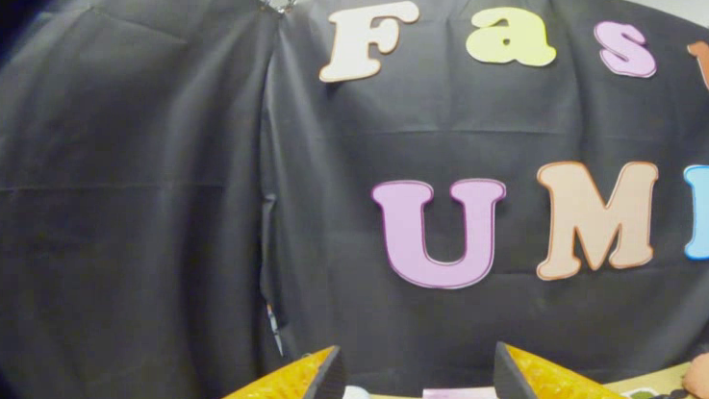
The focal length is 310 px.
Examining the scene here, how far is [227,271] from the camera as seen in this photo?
2.554 feet

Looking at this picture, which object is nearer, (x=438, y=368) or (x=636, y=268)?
(x=636, y=268)

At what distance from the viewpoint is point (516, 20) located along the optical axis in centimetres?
65.7

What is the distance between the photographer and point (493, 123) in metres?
0.692

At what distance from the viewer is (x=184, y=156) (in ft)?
2.246

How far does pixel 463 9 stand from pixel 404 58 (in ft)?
0.848

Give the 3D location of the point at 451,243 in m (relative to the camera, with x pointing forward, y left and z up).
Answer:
(0.732, -0.234, -0.122)

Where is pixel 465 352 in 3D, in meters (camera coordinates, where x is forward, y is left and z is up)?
(0.704, -0.277, -0.464)

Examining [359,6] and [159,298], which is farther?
[359,6]

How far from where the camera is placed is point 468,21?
712mm

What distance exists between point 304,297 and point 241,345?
24.7 cm

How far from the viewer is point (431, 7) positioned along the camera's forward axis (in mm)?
753

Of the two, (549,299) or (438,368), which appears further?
(438,368)

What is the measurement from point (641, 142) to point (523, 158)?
343 millimetres

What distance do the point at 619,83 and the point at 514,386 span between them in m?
0.900

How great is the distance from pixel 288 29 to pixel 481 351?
1.308 m

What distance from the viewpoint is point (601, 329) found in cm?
56.9

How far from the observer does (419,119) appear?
2.501 feet

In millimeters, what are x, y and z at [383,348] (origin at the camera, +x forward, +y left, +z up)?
(785, -63, -472)

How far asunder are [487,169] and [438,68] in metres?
0.336

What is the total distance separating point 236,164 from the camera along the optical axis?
0.834 m
